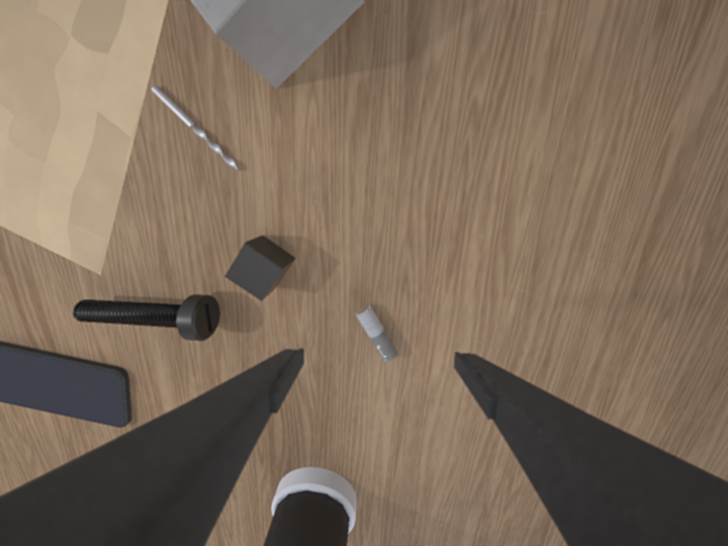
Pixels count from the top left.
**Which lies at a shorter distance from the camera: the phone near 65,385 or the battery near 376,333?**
The battery.

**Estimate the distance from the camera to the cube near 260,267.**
Approximately 7.9 inches.

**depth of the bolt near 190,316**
Approximately 8.4 inches.

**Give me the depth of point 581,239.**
Approximately 8.4 inches.

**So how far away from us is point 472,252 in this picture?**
Approximately 8.7 inches.

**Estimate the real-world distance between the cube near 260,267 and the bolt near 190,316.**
Approximately 2.8 inches.

